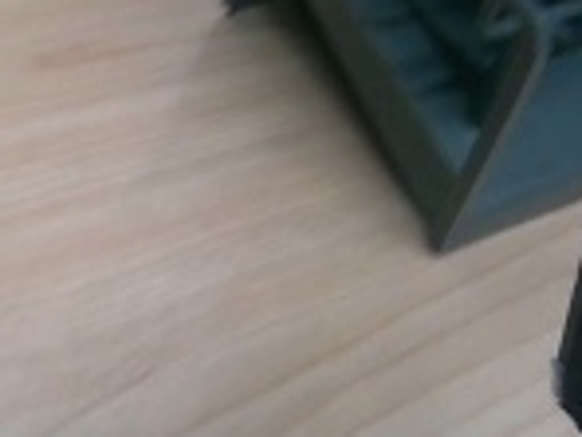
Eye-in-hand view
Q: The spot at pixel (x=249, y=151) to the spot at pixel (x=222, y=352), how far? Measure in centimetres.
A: 5.7
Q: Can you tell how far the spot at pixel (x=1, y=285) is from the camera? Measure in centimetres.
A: 16.9
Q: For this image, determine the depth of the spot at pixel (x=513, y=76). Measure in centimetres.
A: 17.9
